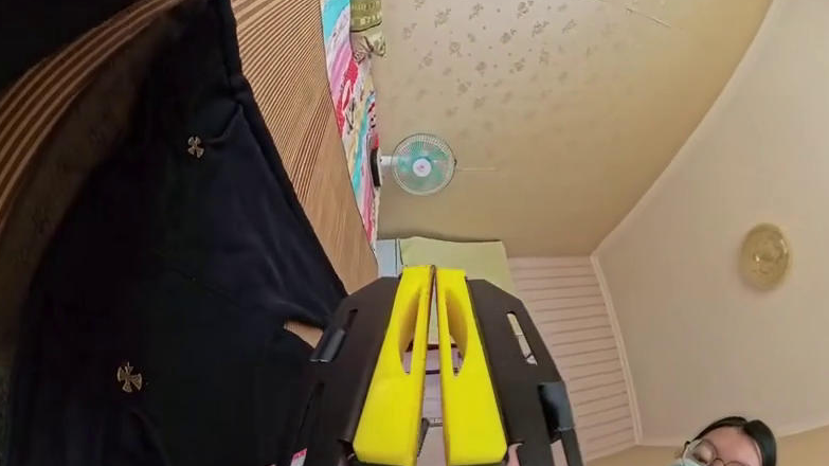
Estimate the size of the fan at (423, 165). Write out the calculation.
True size: about 44.7 cm
Opposite edges: (400, 142), (445, 187)
Size in pixels = sqrt((445 - 400)^2 + (187 - 142)^2) = 64 px
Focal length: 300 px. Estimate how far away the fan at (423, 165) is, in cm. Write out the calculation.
Depth = focal length * true size / size in pixels = 300 * 44.7 / 64 = 209.5 cm
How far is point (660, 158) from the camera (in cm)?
238.3
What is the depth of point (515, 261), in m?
3.819
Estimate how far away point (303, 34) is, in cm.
58.8
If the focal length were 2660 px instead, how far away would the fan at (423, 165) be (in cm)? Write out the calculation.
Depth = focal length * true size / size in pixels = 2660 * 44.7 / 64 = 1857.8 cm
